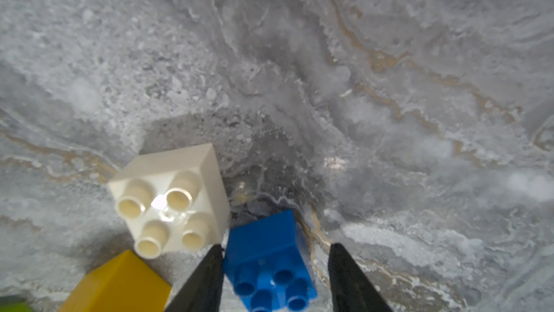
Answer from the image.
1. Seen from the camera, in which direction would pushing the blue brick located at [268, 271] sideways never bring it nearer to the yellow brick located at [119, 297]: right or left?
right
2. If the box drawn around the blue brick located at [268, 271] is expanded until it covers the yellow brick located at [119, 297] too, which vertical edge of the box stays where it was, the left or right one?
right
